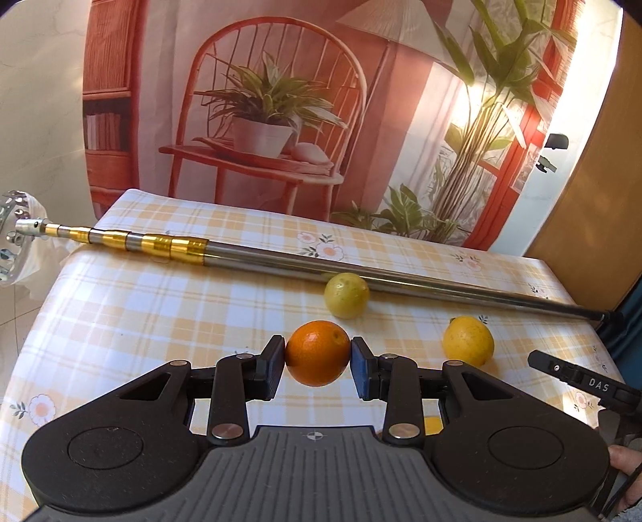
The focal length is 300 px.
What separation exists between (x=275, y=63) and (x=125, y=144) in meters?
0.407

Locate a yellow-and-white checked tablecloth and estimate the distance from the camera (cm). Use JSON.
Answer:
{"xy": [141, 313], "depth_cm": 24.2}

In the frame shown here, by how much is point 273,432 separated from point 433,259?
1.401ft

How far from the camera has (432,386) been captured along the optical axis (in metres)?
0.086

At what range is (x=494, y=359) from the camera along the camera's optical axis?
301mm

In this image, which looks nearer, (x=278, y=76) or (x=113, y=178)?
(x=278, y=76)

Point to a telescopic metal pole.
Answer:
[361, 273]

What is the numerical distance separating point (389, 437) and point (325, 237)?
14.17 inches

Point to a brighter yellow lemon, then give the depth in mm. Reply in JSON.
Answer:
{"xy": [468, 341], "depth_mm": 260}

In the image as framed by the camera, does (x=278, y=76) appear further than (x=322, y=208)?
No

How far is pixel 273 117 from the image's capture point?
0.578 metres

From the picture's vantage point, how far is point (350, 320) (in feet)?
0.991

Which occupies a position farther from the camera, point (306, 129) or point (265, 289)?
point (306, 129)

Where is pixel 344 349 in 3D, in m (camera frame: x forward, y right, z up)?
(0.128, 0.012, -0.035)

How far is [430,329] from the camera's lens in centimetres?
31.9

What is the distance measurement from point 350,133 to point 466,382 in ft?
2.033

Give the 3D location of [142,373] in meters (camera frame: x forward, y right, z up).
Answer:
(0.201, -0.139, -0.083)

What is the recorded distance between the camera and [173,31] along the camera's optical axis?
0.423 m

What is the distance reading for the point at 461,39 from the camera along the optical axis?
0.437 metres

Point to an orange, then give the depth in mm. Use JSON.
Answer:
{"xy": [318, 352], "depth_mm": 125}

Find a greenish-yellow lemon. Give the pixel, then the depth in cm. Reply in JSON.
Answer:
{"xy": [346, 295], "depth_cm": 28.4}

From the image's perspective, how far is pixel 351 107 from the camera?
0.562 metres
